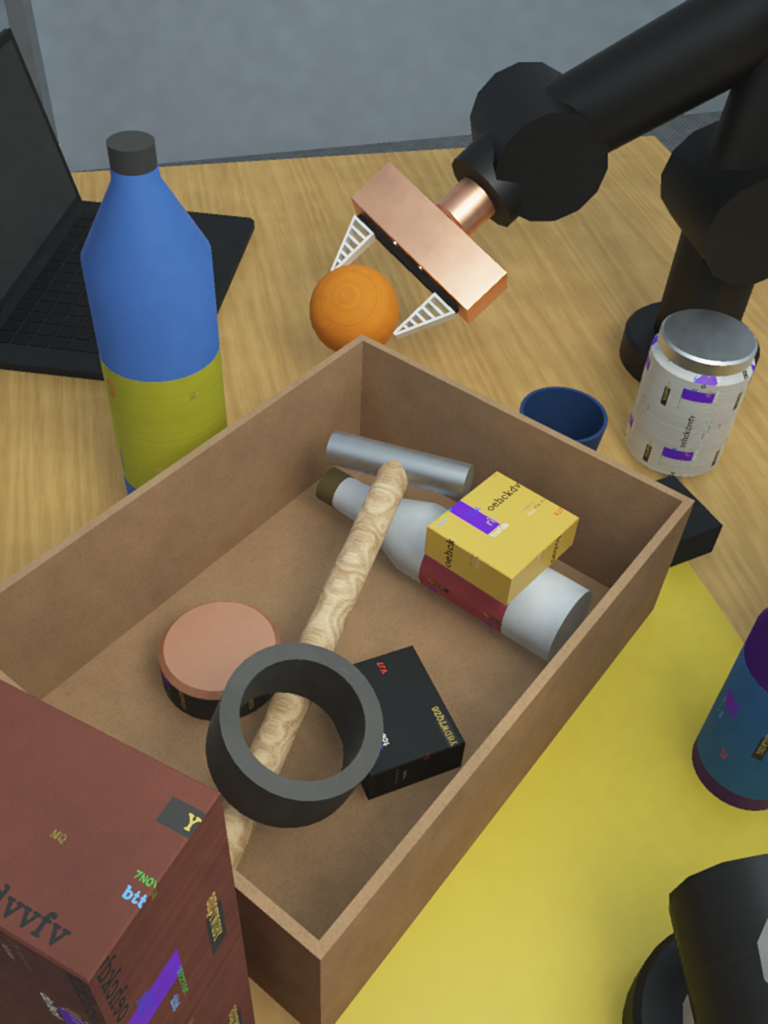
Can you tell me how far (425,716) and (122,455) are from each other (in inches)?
12.49

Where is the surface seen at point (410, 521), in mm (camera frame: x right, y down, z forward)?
(20, 7, 737)

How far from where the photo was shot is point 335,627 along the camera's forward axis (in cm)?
65.9

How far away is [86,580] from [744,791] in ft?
1.498

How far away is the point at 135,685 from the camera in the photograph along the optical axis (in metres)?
0.690

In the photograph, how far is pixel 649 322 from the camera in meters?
0.987

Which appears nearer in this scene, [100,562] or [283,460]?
[100,562]

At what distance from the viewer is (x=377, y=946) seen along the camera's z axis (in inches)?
21.11

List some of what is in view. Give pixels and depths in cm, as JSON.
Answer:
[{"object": "box", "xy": [409, 724], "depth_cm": 64.2}, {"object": "hammer", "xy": [346, 582], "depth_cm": 67.3}]

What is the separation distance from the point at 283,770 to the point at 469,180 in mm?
543

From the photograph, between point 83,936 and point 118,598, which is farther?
point 118,598

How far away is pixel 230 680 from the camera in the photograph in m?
0.568

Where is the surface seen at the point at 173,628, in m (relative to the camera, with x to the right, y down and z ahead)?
(-0.148, 0.082, 0.684)

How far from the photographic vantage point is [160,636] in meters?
0.721

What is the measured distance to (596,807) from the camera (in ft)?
2.109

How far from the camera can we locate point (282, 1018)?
1.784 feet

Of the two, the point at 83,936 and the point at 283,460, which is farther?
the point at 283,460

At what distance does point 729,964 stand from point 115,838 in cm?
31.0
